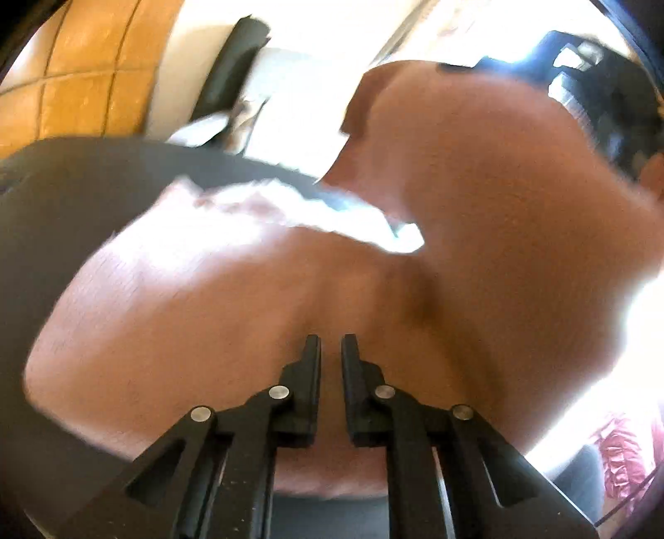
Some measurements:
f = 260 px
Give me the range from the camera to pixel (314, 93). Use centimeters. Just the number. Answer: 77.4
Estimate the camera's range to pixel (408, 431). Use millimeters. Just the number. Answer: 63
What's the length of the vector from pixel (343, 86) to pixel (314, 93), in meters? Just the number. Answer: 0.121
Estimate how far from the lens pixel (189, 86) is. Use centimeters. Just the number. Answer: 83.8
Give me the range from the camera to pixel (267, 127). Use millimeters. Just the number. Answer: 710
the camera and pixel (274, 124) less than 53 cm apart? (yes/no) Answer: no
